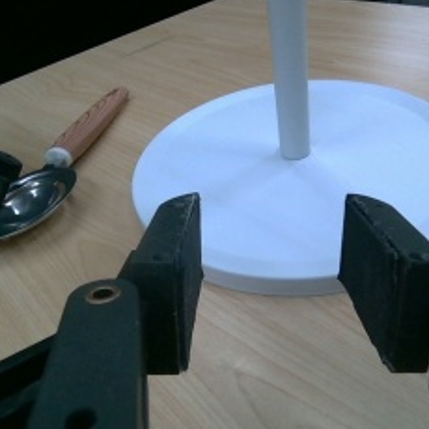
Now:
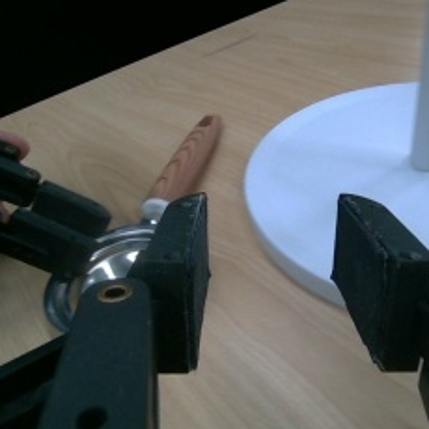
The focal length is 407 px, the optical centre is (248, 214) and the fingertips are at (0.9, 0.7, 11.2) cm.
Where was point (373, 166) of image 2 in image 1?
[249, 157]
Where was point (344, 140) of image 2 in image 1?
[229, 134]
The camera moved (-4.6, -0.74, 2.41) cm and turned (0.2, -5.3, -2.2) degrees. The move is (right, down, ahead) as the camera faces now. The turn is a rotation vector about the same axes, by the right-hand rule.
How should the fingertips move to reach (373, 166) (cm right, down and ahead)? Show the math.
Match in image 1: (249, 157)
Lens distortion: small
With the camera's turn undone = (249, 157) rotated by (-0.2, 5.3, 2.2) degrees = (289, 159)
Disparity in x = 289 − 373 = -84 px
Pixels from centre = 289 − 248 = 41 px
Depth = (focal length × move right − pixels from centre × move ahead) / disparity = (407 × (-4.6) − 41 × 2.41) / (-84) = (-1872.2 − 98.81) / (-84) = -1971.01 / (-84) = 23.5 cm
Right of the camera = (x − centre x) × depth / focal length = (373 − 248) × 23.5 / 407 = 7.2 cm
Down from the camera = (y − centre y) × depth / focal length = (166 − 214) × 23.5 / 407 = -2.8 cm
Offset = (right, down, depth) − fingertips = (7.2, -2.8, 23.5) − (0.9, 0.7, 11.2) = (6.3, -3.5, 12.3) cm
Between the fingers? no
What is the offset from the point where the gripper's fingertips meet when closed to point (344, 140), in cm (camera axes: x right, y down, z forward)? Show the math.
Match in image 1: (229, 134)
Lens distortion: small
With the camera's turn undone = (229, 134) rotated by (-0.2, 5.3, 2.2) degrees = (270, 136)
Disparity in x = 270 − 344 = -74 px
Pixels from centre = 270 − 248 = 22 px
Depth = (focal length × move right − pixels from centre × move ahead) / disparity = (407 × (-4.6) − 22 × 2.41) / (-74) = (-1872.2 − 53.02) / (-74) = -1925.22 / (-74) = 26.0 cm
Right of the camera = (x − centre x) × depth / focal length = (344 − 248) × 26.0 / 407 = 6.1 cm
Down from the camera = (y − centre y) × depth / focal length = (140 − 214) × 26.0 / 407 = -4.7 cm
Offset = (right, down, depth) − fingertips = (6.1, -4.7, 26.0) − (0.9, 0.7, 11.2) = (5.2, -5.4, 14.8) cm
Between the fingers? no
